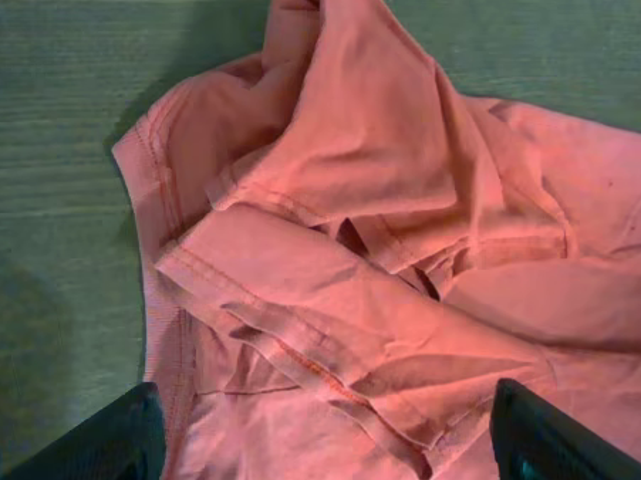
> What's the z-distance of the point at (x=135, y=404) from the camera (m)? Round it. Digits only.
0.08
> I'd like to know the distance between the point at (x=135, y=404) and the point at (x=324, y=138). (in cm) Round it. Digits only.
16
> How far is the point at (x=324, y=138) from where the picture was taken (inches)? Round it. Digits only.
9
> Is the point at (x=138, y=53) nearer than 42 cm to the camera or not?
Yes
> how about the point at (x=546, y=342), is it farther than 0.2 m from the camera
Yes
